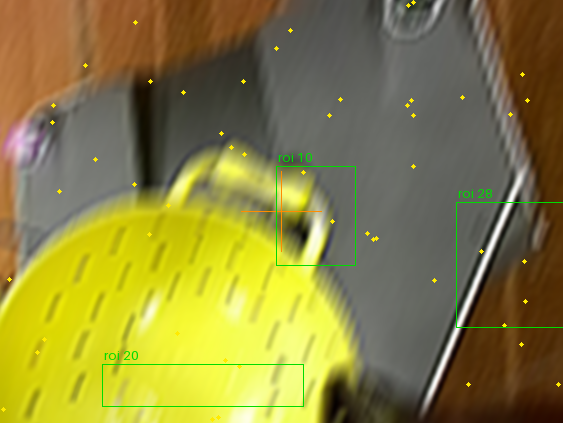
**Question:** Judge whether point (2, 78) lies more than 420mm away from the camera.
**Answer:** yes

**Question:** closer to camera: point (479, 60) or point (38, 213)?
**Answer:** point (479, 60)

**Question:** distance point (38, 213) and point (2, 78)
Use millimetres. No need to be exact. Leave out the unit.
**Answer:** 649

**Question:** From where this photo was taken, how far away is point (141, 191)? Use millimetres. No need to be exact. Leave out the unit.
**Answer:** 519

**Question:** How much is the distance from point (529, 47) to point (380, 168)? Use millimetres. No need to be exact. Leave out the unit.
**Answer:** 384

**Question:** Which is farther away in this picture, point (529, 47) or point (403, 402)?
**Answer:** point (529, 47)

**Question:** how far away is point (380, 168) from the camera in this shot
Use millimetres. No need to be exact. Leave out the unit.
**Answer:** 404

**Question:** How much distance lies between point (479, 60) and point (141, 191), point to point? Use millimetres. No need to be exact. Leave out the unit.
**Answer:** 404

